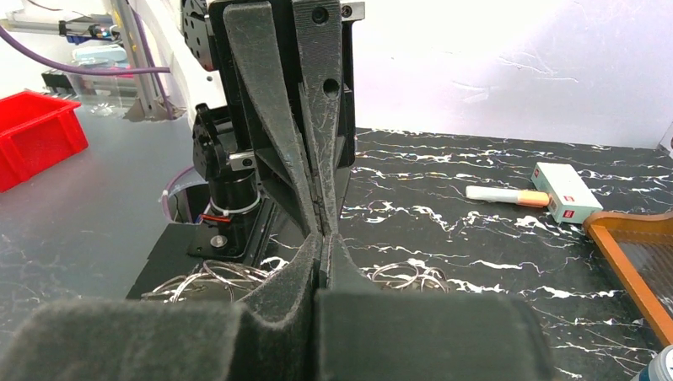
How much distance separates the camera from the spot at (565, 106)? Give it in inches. That's 27.6 in.
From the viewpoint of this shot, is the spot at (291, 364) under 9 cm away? Yes.
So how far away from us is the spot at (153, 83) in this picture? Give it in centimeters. I'd say 70.9 cm.
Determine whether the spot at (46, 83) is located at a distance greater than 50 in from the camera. No.
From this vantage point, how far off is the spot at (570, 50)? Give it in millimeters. Close to 646 mm.
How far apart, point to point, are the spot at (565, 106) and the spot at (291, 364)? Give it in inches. My estimate is 31.9 in.
